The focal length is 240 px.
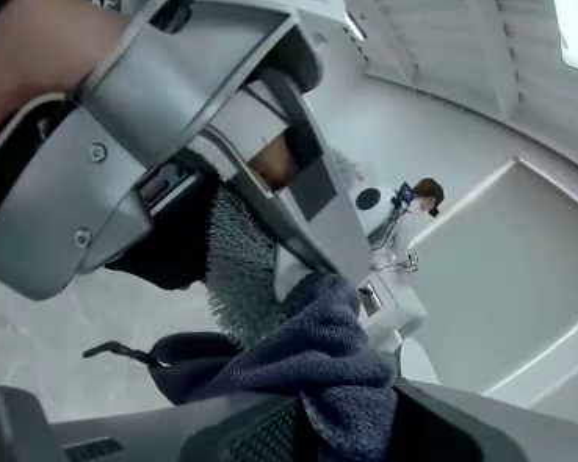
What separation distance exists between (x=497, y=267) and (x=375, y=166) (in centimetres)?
192.0

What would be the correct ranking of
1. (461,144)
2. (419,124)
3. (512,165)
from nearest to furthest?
1. (512,165)
2. (461,144)
3. (419,124)

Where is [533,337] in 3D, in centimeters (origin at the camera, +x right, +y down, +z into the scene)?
(170.2, 73.2, 99.5)

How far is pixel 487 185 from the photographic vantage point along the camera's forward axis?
174.9cm

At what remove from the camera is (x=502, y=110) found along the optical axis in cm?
155.7

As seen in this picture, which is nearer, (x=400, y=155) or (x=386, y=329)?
(x=386, y=329)

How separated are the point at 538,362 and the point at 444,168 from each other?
2038mm

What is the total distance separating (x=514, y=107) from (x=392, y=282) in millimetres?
2076

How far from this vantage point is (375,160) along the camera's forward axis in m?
2.92

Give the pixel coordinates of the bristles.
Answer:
(240,259)

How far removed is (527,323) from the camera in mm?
1072

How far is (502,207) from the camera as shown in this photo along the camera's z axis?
5.146 feet

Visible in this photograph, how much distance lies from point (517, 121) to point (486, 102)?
52.0cm

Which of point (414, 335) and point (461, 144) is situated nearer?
point (414, 335)

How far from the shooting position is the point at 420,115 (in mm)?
2678

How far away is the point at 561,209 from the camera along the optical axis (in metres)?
1.14

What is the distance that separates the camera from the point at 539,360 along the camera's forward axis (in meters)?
0.88

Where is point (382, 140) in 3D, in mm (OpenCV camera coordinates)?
(1214, -1273, 2987)

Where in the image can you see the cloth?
[323, 387]
